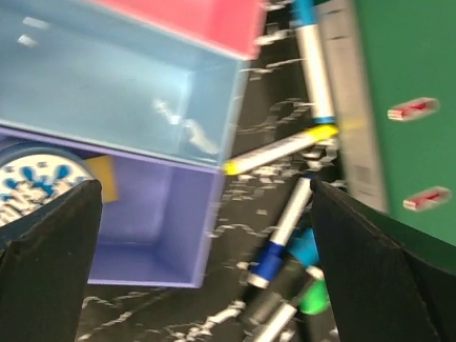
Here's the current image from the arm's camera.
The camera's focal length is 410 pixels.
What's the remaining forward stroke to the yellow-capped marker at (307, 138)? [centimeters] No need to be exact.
Along where the gripper points, the separation between its tips and the yellow-capped marker at (307, 138) is 16 cm.
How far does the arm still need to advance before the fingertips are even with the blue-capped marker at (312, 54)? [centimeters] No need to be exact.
Looking down the gripper's axis, the fingertips are behind the blue-capped marker at (312, 54) by 22 cm.
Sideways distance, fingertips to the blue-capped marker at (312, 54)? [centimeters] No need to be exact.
Laterally, the blue-capped marker at (312, 54) lies away from the gripper tips by 10 cm right.
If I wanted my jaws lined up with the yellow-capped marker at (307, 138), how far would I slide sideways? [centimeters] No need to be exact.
The left/right gap between the gripper fingers and the yellow-capped marker at (307, 138) measures 9 cm right.
